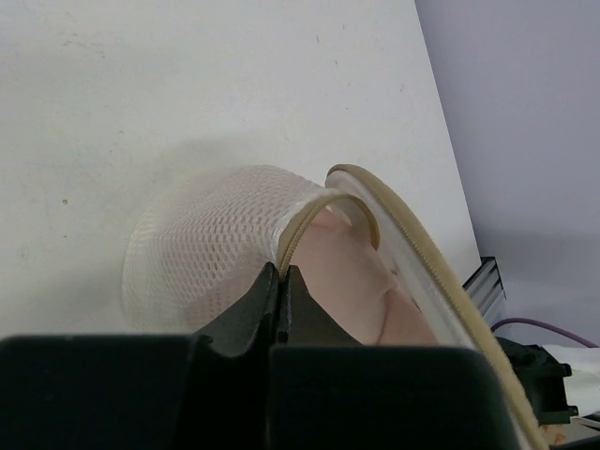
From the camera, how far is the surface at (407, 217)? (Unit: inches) around 5.4 inches
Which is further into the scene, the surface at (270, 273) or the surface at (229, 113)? the surface at (229, 113)
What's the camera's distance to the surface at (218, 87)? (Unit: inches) around 13.0 inches
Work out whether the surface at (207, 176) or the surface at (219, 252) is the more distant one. the surface at (207, 176)
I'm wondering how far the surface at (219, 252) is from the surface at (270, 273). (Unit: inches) around 1.5 inches
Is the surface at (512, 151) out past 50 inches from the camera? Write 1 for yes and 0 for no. 0
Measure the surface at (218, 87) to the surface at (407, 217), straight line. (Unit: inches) around 10.0 inches
